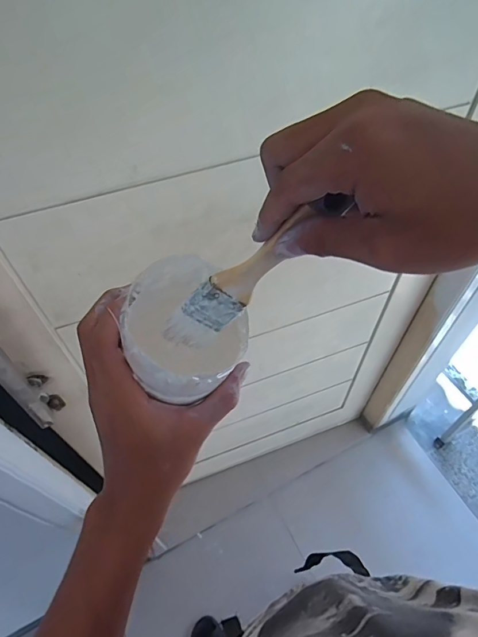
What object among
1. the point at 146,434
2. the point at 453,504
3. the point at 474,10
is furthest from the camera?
the point at 453,504

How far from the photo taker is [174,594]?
138.8 cm

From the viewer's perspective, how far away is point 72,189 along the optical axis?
1.617ft

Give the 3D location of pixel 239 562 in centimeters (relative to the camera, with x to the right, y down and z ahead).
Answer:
(0.3, 83.7, 145.9)

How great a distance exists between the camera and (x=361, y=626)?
12.18 inches

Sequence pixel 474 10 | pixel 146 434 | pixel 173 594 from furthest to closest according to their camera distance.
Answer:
pixel 173 594, pixel 474 10, pixel 146 434

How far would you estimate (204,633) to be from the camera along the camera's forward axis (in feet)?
4.36

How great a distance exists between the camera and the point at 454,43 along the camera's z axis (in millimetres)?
546

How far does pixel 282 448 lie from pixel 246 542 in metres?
0.34

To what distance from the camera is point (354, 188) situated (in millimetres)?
183

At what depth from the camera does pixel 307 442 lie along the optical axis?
1.60 meters

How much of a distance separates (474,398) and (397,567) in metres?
0.65

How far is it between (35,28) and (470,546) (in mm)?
1823

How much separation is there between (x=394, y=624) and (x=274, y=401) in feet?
3.13

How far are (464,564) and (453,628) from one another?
151.0 cm

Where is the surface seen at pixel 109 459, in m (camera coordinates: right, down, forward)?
(-0.093, 0.101, 0.304)

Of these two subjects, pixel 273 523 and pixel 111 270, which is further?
pixel 273 523

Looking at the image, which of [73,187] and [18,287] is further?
[18,287]

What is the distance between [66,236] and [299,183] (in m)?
0.44

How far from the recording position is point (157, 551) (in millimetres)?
1435

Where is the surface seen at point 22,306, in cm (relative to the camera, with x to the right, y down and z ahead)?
(-30.9, -1.8, 60.7)

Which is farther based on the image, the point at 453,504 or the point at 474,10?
the point at 453,504

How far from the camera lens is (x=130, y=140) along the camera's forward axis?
0.49 meters
